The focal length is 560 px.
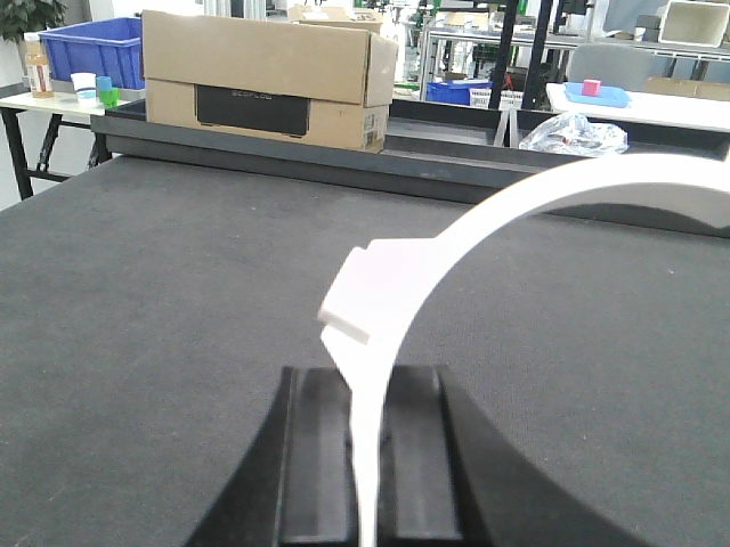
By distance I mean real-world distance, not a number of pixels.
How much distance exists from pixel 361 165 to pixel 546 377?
0.595 m

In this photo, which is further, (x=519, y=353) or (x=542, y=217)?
(x=542, y=217)

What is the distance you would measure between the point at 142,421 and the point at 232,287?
25.6 centimetres

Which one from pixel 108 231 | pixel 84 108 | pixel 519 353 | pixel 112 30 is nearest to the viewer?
pixel 519 353

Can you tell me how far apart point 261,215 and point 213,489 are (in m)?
0.574

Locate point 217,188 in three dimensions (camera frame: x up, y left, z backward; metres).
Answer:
(0.127, 0.278, -1.077)

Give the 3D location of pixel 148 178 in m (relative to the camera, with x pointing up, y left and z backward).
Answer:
(0.151, 0.419, -1.112)

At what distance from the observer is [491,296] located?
2.534ft

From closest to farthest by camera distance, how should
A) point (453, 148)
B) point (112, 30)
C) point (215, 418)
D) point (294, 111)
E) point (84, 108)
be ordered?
point (215, 418) < point (294, 111) < point (453, 148) < point (84, 108) < point (112, 30)

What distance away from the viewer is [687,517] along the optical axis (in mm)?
467

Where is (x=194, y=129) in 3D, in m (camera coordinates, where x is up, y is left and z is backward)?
(0.254, 0.340, -1.145)

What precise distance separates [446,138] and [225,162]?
2.888 feet

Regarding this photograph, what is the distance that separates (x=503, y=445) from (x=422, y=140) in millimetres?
1252

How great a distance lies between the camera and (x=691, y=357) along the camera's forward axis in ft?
2.204

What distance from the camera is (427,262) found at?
0.116 m

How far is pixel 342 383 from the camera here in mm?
103

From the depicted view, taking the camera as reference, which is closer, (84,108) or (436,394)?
(436,394)

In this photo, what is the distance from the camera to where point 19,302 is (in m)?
0.697

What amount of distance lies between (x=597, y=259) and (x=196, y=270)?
60.7 centimetres

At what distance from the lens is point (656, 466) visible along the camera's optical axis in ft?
1.691

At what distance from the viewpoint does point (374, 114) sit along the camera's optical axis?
3.771 ft

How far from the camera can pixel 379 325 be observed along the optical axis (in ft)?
0.375

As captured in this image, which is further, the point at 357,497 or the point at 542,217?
the point at 542,217
